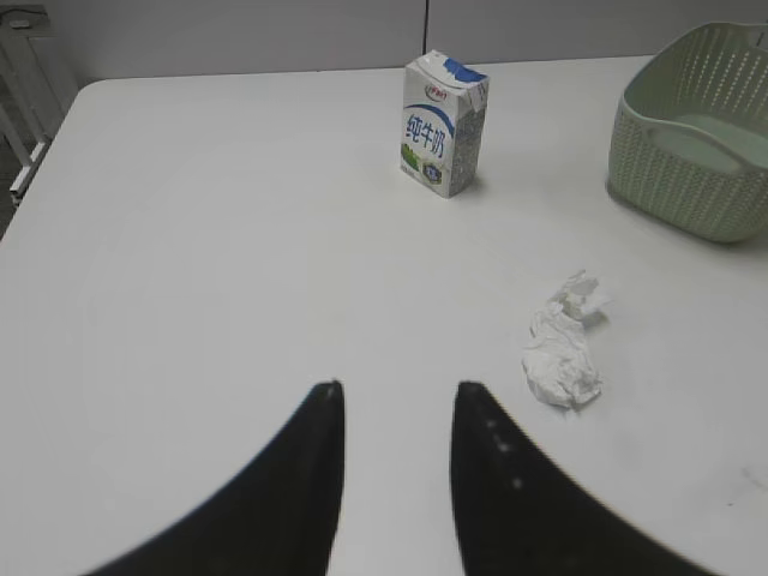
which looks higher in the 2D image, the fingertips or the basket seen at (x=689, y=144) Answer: the basket seen at (x=689, y=144)
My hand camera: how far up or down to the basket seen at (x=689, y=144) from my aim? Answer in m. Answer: 0.005 metres up
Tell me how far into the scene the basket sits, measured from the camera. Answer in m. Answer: 0.439 metres
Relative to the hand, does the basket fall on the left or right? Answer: right
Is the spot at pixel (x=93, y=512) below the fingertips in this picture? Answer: yes
